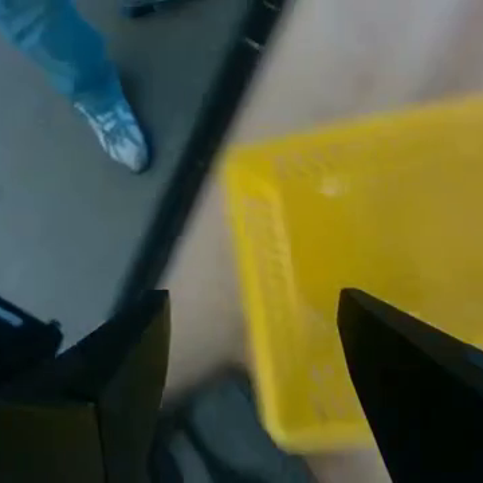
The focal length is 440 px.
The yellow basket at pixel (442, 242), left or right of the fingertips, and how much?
91 mm to the right.
